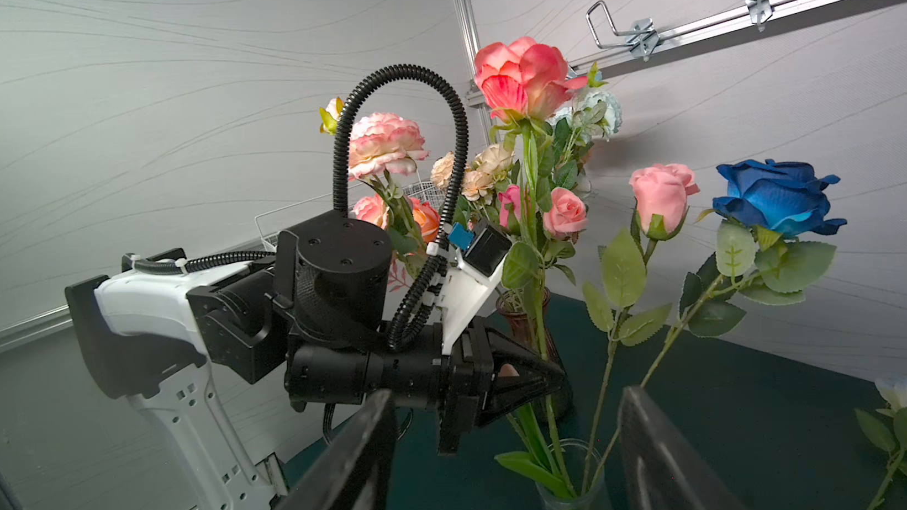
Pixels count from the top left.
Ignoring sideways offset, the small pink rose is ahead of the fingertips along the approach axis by 0.218 m.
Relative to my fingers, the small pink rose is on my right.
